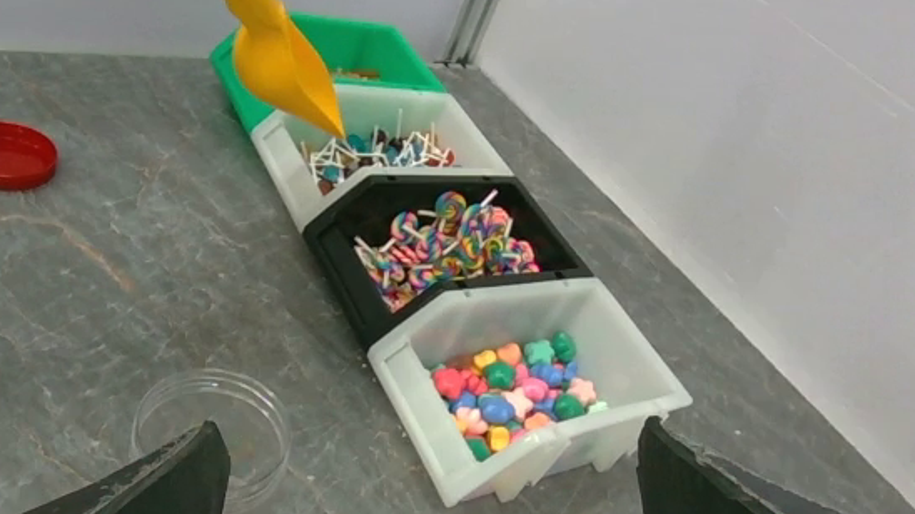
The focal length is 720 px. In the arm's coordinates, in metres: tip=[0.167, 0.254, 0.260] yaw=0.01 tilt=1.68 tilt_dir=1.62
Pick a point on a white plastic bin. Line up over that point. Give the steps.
White plastic bin: pixel (470, 321)
Going straight down, the gripper lands: below the image
Offset right in the image ≈ 0.093 m
Offset up in the image ≈ 0.272 m
Image right, in the arm's axes = (cos(yaw), sin(yaw)) = (cos(0.01), sin(0.01)) = (1.000, 0.010)
Image up, in the arm's axes = (-sin(yaw), cos(yaw)) = (-0.010, 1.000)
Move = offset right × image right + offset up × image up = 0.093 × (1.000, 0.010) + 0.272 × (-0.010, 1.000) = (0.090, 0.273) m
New position = tip + move = (0.167, 0.254) + (0.090, 0.273) = (0.257, 0.527) m
Length of the move = √(0.090² + 0.273²) = 0.287 m
Already lined up (within 0.02 m)? 0.287 ≥ 0.02, so no
